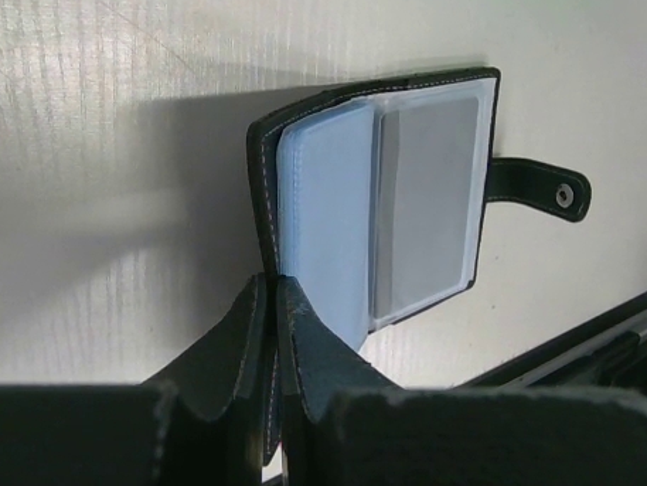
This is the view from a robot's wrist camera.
For this image, determine the depth of pixel (272, 211).

It's 141 mm away.

For this image, determine the depth of pixel (227, 279).

It's 180 mm away.

For this image, determine the depth of pixel (12, 475).

It's 29 mm away.

For this image, determine the depth of pixel (329, 371).

It's 83 mm away.

For this image, determine the depth of pixel (29, 58).

It's 122 mm away.

For this image, determine the depth of pixel (138, 313).

It's 162 mm away.

Q: distance between pixel (138, 313) and pixel (29, 58)?

Best guess: 78 mm.

